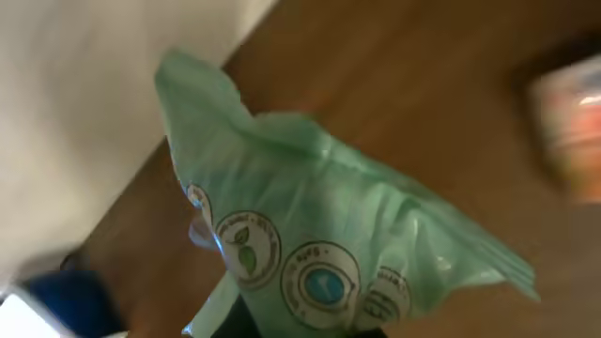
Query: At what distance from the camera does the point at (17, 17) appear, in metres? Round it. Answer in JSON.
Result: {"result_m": 0.16}
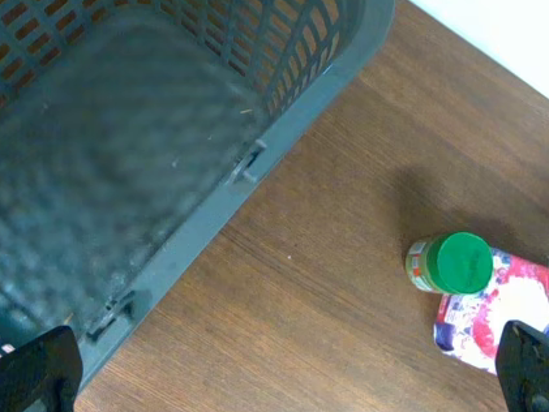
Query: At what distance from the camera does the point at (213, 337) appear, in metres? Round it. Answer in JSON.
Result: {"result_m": 0.48}
